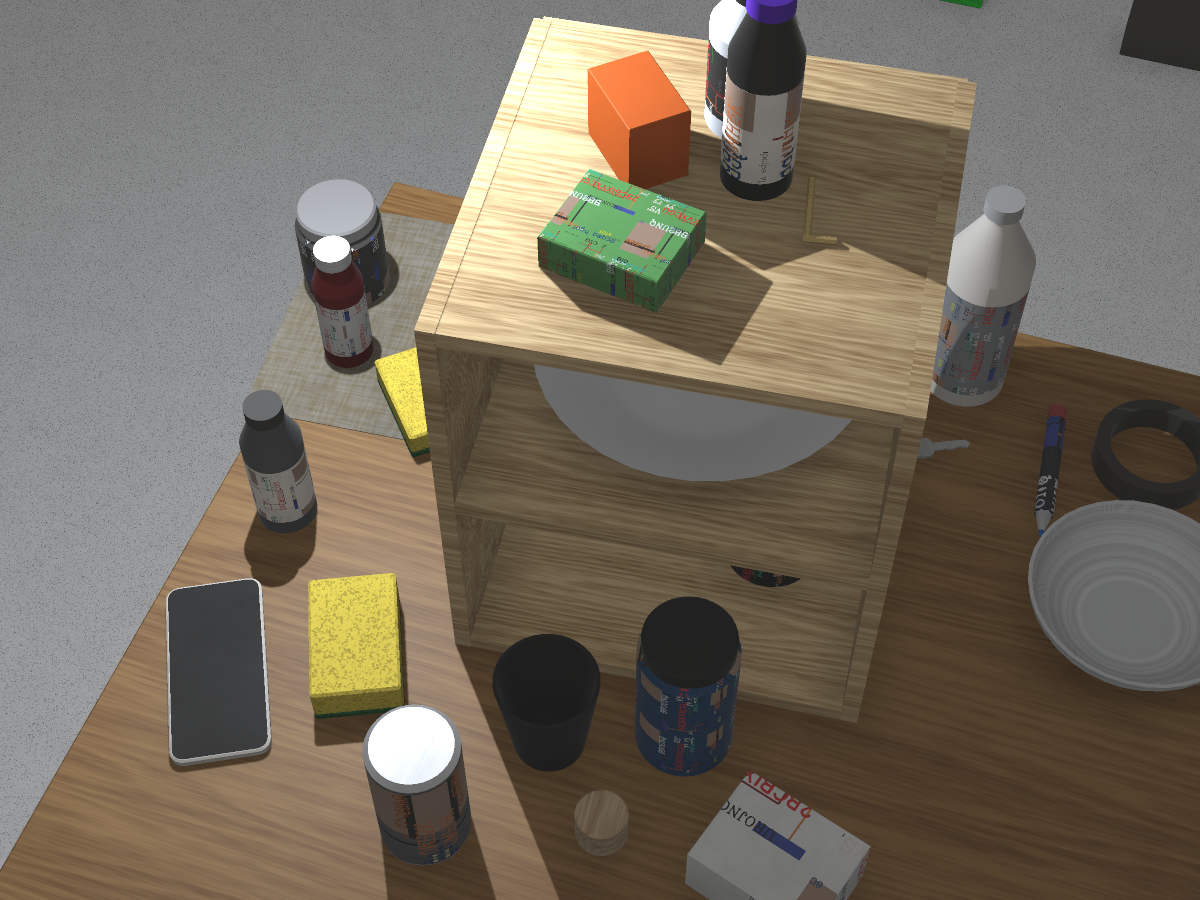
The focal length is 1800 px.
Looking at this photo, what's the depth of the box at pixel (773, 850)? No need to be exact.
4ft
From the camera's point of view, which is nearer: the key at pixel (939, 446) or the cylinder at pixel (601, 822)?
The cylinder
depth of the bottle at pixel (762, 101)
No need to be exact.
4ft
